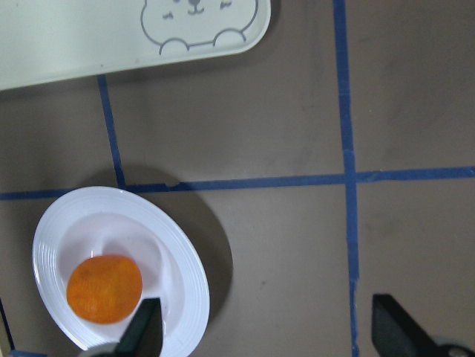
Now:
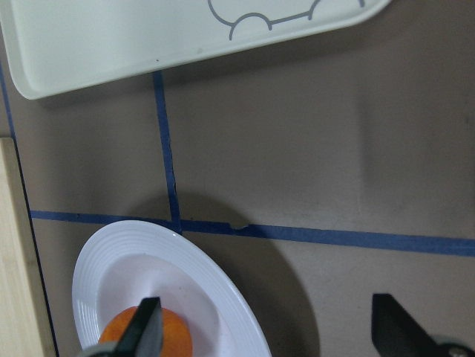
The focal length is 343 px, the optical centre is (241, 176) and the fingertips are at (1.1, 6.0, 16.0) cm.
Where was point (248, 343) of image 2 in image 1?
[186, 261]
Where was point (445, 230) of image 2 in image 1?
[297, 171]
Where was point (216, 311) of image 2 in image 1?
[159, 248]
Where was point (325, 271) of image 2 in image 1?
[232, 206]
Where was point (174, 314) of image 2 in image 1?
[124, 258]
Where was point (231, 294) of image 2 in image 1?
[172, 228]
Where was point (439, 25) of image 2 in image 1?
[286, 55]
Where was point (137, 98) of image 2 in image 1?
[84, 93]
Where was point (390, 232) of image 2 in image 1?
[268, 176]
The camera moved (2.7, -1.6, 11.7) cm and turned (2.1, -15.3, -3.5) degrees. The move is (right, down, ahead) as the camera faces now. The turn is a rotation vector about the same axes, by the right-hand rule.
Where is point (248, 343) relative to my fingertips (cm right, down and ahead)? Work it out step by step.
In image 1: (186, 261)
Lens distortion: small
With the camera's turn undone = (186, 261) rotated by (-2.1, 15.3, 3.5) degrees = (273, 273)
Parallax in y = 273 − 343 = -70 px
Pixels from centre = 273 − 176 = 97 px
Depth = (focal length × move down − pixels from centre × move ahead) ÷ parallax = (343 × (-1.6) − 97 × 11.7) ÷ (-70) = (-548.8 − 1134.9) ÷ (-70) = -1683.7 ÷ (-70) = 24.1 cm
Right of the camera = (x − centre x) × depth ÷ focal length = (248 − 241) × 24.1 ÷ 343 = 0.5 cm
Down from the camera = (y − centre y) × depth ÷ focal length = (343 − 176) × 24.1 ÷ 343 = 11.7 cm
Offset = (right, down, depth) − fingertips = (0.5, 11.7, 24.1) − (1.1, 6.0, 16.0) = (-0.6, 5.7, 8.1) cm
Would closing now pinch that exact spot? no
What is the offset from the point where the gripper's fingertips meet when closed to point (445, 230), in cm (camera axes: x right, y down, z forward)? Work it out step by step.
In image 1: (297, 171)
Lens distortion: small
With the camera's turn undone = (297, 171) rotated by (-2.1, 15.3, 3.5) degrees = (398, 190)
Parallax in x = 398 − 445 = -47 px
Pixels from centre = 398 − 241 = 157 px
Depth = (focal length × move right − pixels from centre × move ahead) ÷ parallax = (343 × 2.7 − 157 × 11.7) ÷ (-47) = (926.1 − 1836.9) ÷ (-47) = -910.8 ÷ (-47) = 19.4 cm
Right of the camera = (x − centre x) × depth ÷ focal length = (445 − 241) × 19.4 ÷ 343 = 11.5 cm
Down from the camera = (y − centre y) × depth ÷ focal length = (230 − 176) × 19.4 ÷ 343 = 3.1 cm
Offset = (right, down, depth) − fingertips = (11.5, 3.1, 19.4) − (1.1, 6.0, 16.0) = (10.4, -2.9, 3.4) cm
Would closing now pinch that exact spot? no
